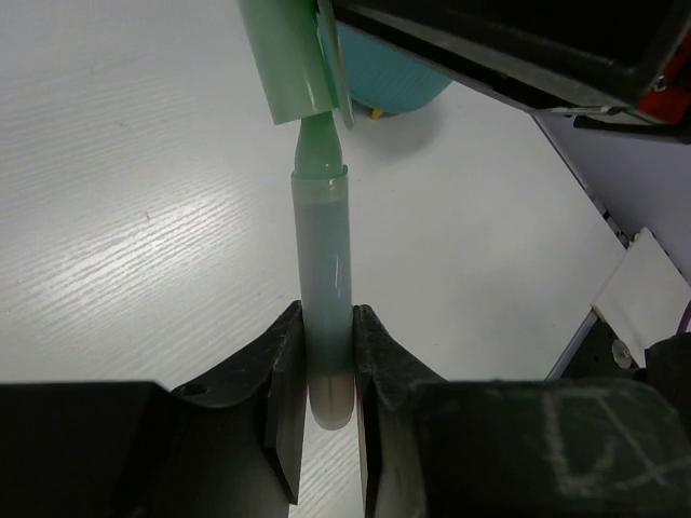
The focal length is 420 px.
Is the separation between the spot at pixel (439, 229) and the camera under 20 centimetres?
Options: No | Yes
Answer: No
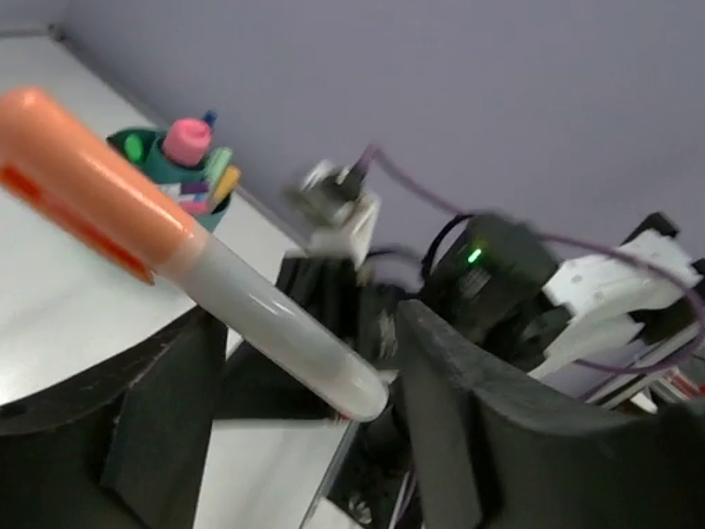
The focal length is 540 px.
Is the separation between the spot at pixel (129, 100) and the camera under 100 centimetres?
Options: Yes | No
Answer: Yes
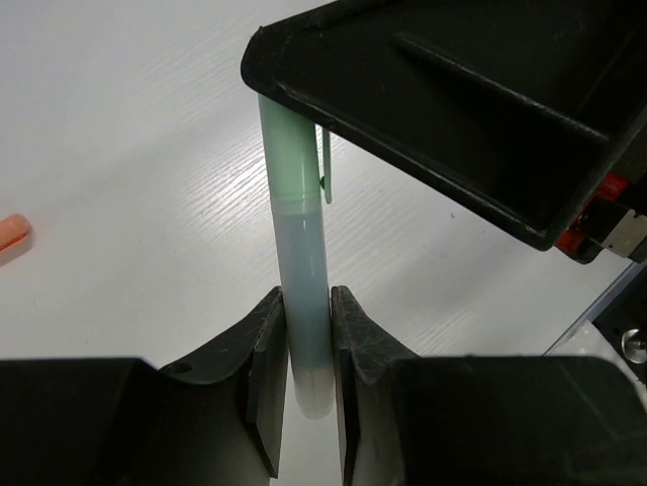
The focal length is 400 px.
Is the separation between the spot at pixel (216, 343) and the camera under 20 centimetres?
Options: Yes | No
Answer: Yes
